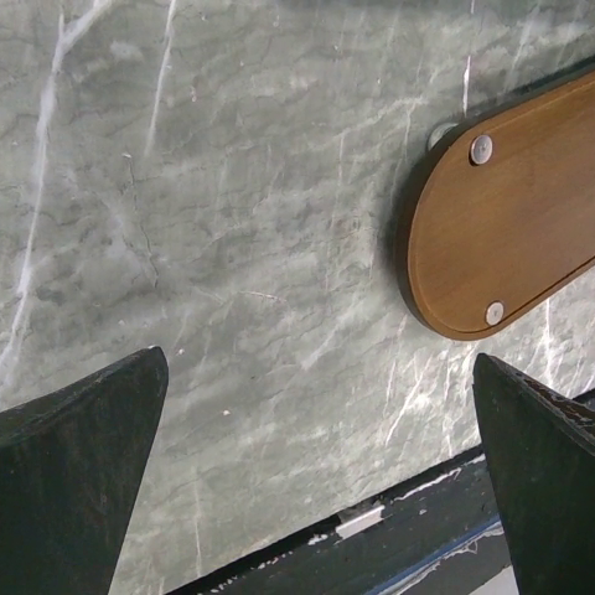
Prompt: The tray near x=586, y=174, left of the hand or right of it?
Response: right

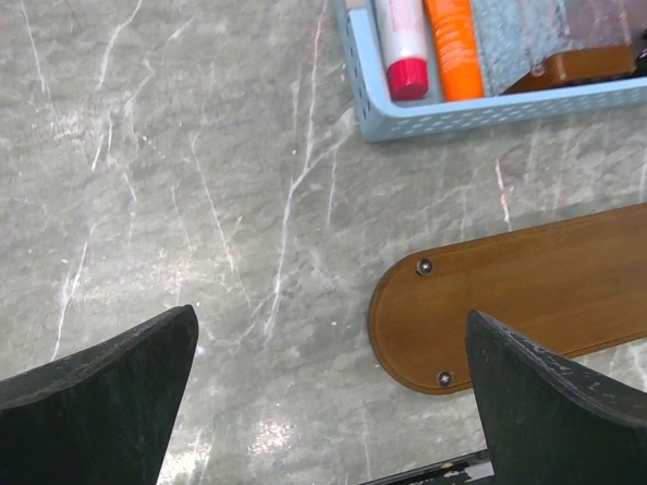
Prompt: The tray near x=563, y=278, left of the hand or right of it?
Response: right

